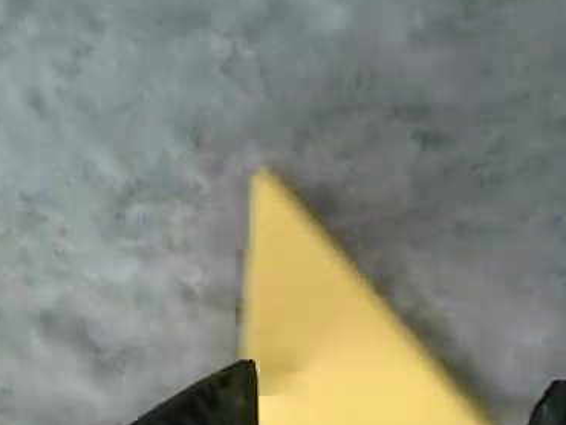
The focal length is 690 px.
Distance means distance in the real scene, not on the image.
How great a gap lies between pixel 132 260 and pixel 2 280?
2.5cm

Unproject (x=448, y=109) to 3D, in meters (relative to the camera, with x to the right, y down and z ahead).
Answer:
(0.028, -0.018, 0.120)

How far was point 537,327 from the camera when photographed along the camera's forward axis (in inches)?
5.05

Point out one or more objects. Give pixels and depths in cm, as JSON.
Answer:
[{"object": "yellow triangle", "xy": [331, 396], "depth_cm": 13.0}]

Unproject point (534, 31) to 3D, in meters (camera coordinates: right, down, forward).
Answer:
(0.041, -0.030, 0.116)

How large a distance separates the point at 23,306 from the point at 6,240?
0.013 metres

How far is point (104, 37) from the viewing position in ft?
0.394

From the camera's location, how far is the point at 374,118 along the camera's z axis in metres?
0.121

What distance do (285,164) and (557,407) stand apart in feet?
0.201

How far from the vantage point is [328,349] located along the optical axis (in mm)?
128

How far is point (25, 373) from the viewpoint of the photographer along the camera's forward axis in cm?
13.5

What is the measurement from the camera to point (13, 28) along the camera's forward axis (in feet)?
0.396

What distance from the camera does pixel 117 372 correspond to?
13.4 cm

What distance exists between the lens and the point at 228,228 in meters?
0.126

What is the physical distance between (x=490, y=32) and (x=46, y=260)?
3.48 inches
